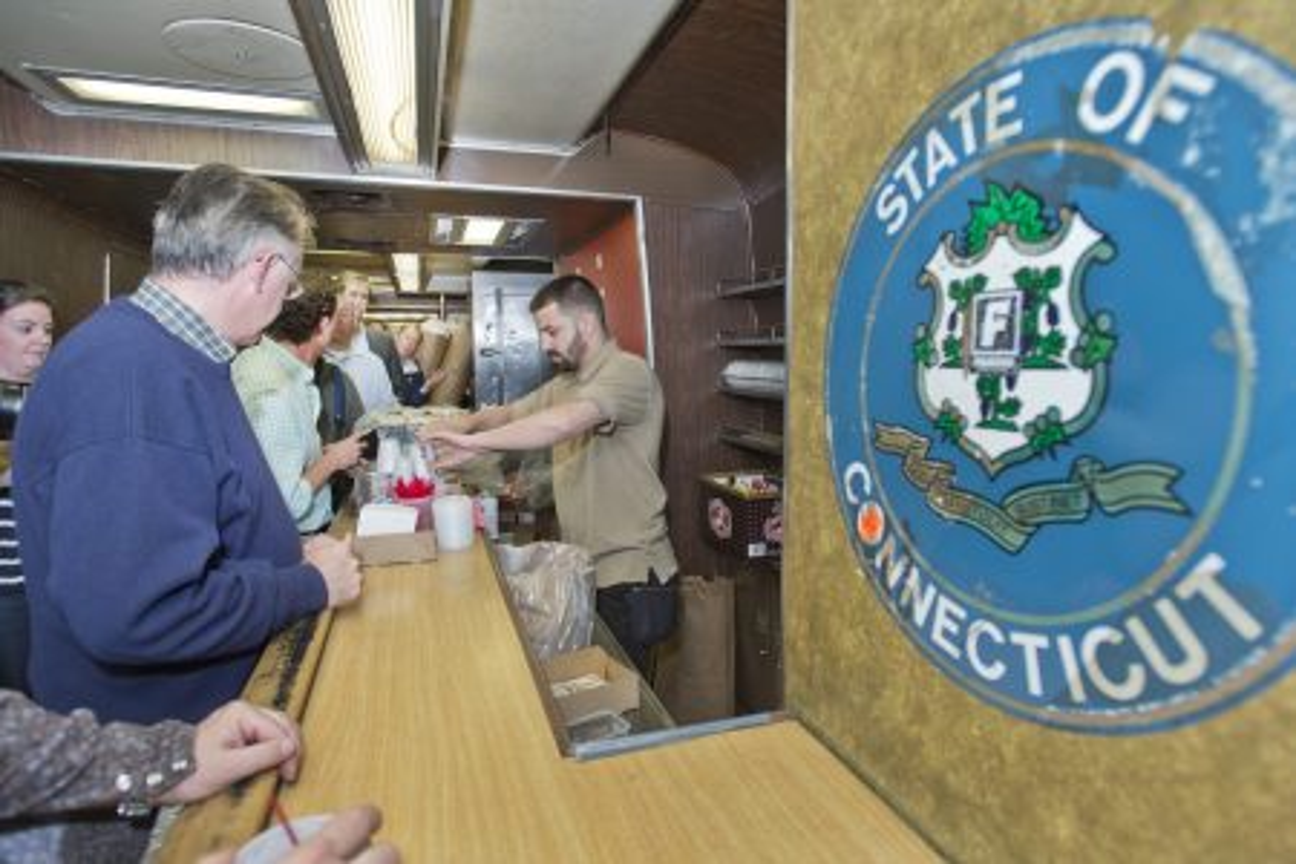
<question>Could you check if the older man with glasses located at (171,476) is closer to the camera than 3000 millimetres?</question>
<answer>yes</answer>
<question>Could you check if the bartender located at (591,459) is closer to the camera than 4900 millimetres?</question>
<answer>yes</answer>
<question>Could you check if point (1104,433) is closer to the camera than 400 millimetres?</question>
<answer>no</answer>
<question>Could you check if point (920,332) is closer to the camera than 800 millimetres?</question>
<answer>no</answer>
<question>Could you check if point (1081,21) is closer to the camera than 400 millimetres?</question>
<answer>no</answer>
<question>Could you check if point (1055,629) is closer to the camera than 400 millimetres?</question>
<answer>no</answer>
